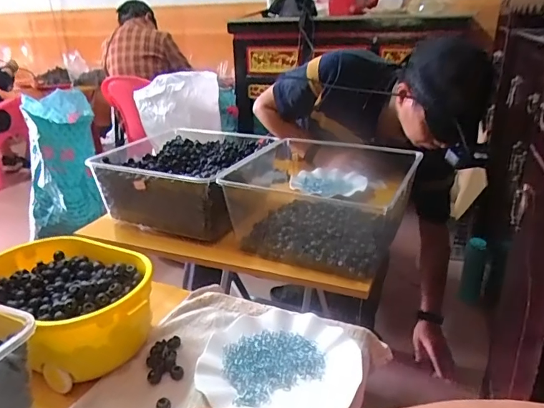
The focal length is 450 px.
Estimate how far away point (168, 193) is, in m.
0.89
